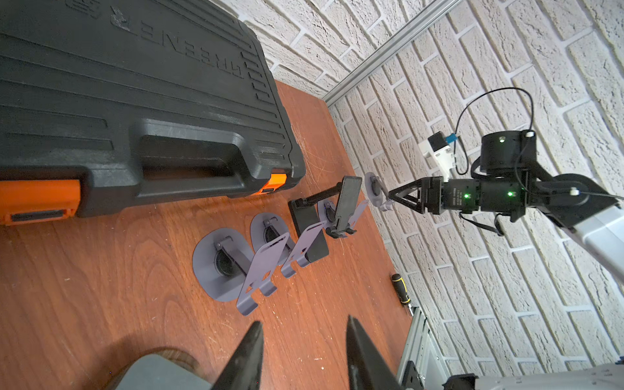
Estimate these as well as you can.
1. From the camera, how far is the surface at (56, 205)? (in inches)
5.8
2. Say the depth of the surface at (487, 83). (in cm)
57.7
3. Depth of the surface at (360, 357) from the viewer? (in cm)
7.6
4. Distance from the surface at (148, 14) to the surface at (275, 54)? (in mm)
333
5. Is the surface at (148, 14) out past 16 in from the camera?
No.
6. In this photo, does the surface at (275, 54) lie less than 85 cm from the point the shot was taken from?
Yes.
